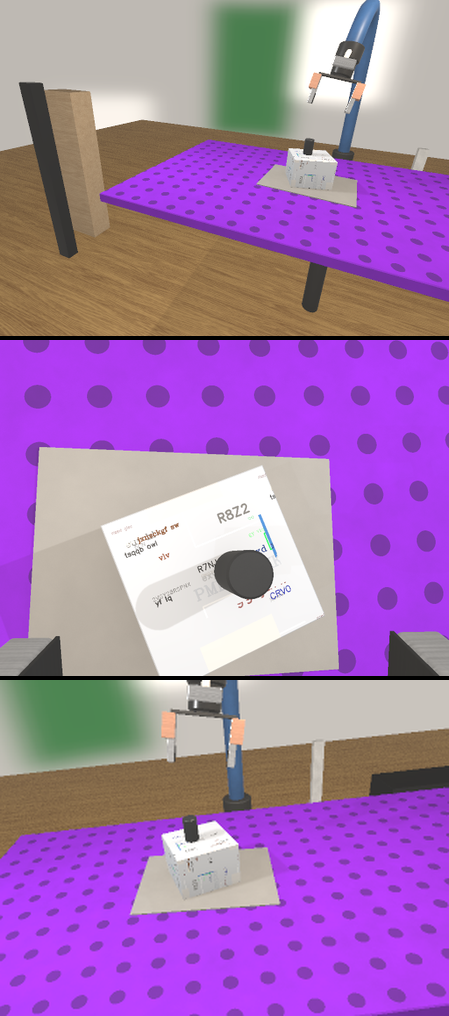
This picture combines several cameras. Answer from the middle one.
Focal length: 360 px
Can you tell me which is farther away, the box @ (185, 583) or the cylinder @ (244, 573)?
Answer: Probably the box.
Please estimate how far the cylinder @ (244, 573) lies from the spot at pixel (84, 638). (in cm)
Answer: Around 19.4cm, point to point.
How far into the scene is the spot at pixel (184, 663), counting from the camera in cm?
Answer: It's roughly 25.1cm from the lens.
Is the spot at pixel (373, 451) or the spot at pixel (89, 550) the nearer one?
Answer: The nearer one is the spot at pixel (89, 550).
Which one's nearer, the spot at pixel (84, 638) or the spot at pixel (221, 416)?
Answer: The spot at pixel (84, 638) is the nearer one.
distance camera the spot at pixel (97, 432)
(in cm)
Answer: Estimated at 35.5cm.
